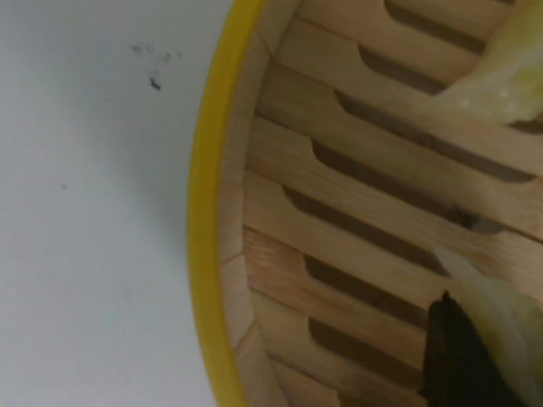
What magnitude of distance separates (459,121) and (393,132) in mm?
16

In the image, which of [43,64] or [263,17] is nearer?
[263,17]

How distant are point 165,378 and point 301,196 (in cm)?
7.8

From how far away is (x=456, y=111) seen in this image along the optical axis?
0.444 ft

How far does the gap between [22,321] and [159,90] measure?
87mm

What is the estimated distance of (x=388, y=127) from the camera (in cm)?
13.8

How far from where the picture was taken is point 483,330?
0.11m

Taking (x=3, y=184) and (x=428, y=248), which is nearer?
(x=428, y=248)

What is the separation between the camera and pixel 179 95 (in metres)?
0.17

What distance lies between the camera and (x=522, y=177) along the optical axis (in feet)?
0.43

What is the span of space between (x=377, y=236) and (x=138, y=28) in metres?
0.10

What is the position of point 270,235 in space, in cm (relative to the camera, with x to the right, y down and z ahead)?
(0.0, 0.8, 14.0)

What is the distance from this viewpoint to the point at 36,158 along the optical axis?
17.6 cm

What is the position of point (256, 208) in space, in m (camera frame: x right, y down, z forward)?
(-0.004, 0.001, 0.140)

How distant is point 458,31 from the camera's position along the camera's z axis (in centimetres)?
13.6

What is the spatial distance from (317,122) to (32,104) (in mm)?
95

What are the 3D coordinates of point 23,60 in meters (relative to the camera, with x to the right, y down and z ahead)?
(-0.078, -0.045, 0.176)

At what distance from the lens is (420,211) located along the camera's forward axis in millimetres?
136

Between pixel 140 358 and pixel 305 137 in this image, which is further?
pixel 140 358

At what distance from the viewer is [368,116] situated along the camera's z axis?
13.9 cm

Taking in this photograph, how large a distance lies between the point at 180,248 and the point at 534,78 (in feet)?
0.36
